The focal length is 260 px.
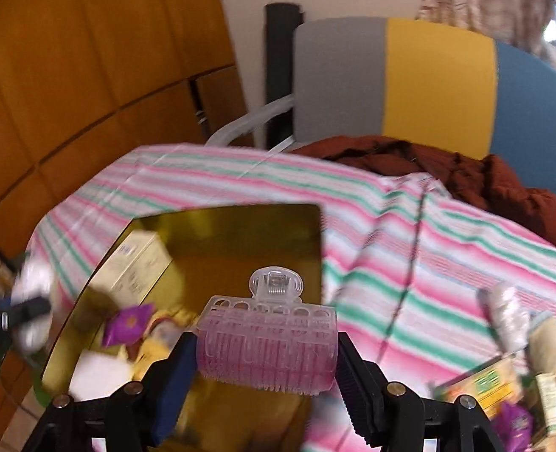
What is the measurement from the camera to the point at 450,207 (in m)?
0.344

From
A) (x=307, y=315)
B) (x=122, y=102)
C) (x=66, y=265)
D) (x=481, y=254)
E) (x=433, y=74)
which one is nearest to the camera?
(x=307, y=315)

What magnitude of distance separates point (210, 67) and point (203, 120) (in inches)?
11.75

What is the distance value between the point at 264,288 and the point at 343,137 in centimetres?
65.0

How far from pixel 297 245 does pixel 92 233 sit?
0.423 m

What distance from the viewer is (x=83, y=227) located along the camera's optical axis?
0.475 metres

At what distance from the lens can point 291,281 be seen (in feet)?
0.488

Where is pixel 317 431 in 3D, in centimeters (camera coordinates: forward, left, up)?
(15.6, -3.4, -15.7)

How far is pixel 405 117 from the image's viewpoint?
0.749 m

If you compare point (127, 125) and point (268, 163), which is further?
point (127, 125)

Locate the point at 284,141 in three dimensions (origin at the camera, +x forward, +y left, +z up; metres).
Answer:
(1.114, -0.032, 0.375)

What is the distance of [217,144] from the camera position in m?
0.734

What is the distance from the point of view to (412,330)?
0.212 meters

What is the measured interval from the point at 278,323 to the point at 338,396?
0.420 ft

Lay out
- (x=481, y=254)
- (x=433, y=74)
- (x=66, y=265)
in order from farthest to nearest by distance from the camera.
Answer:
(x=433, y=74)
(x=66, y=265)
(x=481, y=254)

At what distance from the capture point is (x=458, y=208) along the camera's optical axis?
0.340 m

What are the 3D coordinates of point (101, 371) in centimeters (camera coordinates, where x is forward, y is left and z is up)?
(18.7, 17.8, -13.9)

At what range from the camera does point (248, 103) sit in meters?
1.469

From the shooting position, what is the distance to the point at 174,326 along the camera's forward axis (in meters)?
0.191

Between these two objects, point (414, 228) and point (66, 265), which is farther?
point (66, 265)

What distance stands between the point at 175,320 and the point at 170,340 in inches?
0.72

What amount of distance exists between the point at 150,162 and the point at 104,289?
0.511 m

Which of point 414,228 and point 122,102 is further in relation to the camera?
point 122,102
